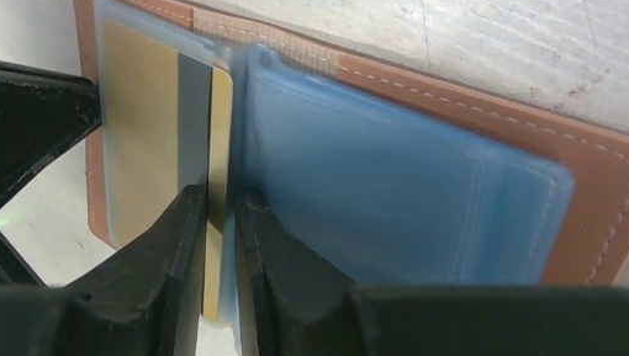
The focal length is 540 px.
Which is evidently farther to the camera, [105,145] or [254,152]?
[105,145]

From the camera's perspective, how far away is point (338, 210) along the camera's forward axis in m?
0.132

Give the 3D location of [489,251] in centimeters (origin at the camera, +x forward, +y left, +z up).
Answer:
(11.5, -3.4, -1.4)

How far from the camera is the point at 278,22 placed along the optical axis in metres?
0.123

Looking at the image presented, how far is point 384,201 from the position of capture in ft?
0.407

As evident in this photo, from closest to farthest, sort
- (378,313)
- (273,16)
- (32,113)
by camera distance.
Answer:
(378,313) < (273,16) < (32,113)

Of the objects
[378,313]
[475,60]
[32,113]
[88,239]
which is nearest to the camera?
[378,313]

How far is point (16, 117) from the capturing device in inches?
5.79

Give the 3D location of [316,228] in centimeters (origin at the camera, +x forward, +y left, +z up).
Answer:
(13.9, 0.0, -1.3)

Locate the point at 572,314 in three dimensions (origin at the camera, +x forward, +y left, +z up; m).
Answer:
(0.036, -0.016, -0.008)

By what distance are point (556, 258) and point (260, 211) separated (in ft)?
0.192

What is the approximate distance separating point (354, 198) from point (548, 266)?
0.133ft

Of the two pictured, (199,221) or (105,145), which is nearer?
(199,221)

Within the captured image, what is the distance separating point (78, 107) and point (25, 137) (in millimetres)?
19

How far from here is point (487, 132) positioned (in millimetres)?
107

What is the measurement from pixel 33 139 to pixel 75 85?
0.071 feet

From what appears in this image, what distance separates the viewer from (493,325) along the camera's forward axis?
0.035 meters

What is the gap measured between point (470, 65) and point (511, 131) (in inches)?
0.55

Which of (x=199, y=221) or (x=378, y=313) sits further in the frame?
(x=199, y=221)

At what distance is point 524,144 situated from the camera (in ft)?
0.342

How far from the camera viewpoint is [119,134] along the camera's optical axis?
169 millimetres

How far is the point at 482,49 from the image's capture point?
10.1cm

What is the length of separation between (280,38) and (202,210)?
49mm
